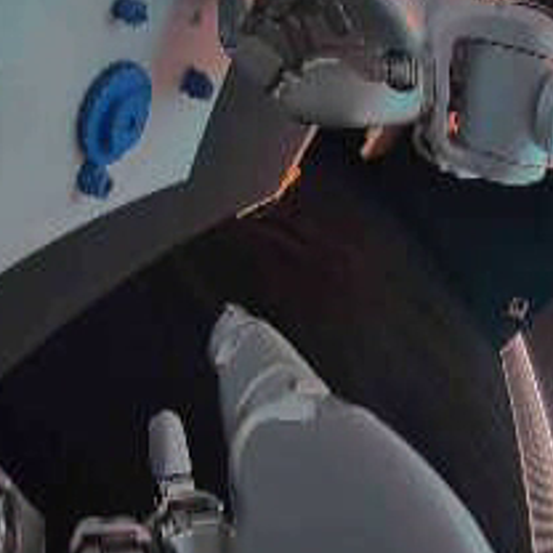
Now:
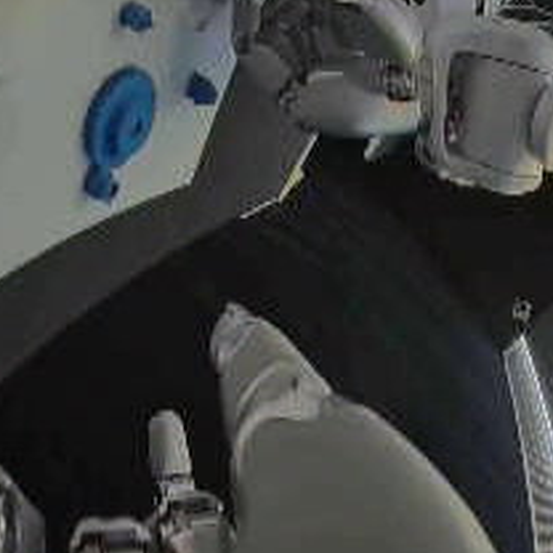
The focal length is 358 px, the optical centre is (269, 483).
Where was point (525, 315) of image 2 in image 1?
[521, 312]
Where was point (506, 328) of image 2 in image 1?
[503, 326]
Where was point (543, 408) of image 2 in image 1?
[541, 406]
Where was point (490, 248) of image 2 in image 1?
[487, 247]
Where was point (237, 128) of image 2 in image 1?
[234, 125]
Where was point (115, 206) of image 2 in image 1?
[110, 203]
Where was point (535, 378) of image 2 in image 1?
[533, 377]
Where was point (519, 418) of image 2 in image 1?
[517, 417]
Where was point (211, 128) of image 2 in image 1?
[207, 124]
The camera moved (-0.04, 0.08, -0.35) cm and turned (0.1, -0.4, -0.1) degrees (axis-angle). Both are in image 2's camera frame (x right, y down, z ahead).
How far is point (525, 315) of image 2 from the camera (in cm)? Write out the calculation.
Same point in image 1: (521, 312)
Lens distortion: too large to triangulate
Estimated depth ≈ 218.6 cm
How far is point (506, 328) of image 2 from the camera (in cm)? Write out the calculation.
Same point in image 1: (503, 326)
Lens distortion: too large to triangulate
Estimated depth ≈ 232.3 cm
